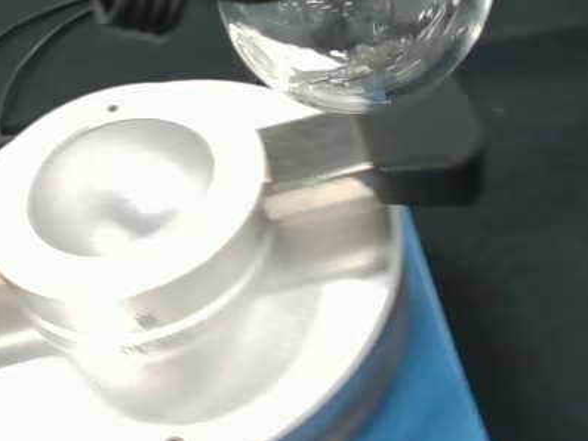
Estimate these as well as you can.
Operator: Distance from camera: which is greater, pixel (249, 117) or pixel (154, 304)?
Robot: pixel (249, 117)
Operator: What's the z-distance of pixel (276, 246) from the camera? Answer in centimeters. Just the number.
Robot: 24.9
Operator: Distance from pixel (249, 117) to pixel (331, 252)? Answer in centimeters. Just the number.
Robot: 4.8
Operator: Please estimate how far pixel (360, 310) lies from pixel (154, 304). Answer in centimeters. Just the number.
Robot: 5.4
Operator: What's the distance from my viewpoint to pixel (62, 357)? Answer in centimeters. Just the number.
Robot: 23.9
